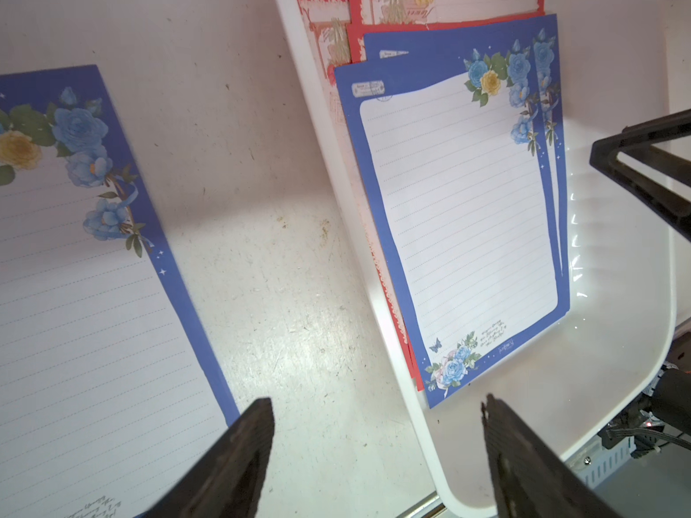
Q1. In normalised coordinates running from -1 at the left edge to +1 at the right edge, is the white storage box at [575, 376]'s horizontal coordinate negative or positive?
A1. positive

Q2. Would a person facing the camera need to reach to their right to get the white storage box at [575, 376]?
A2. no

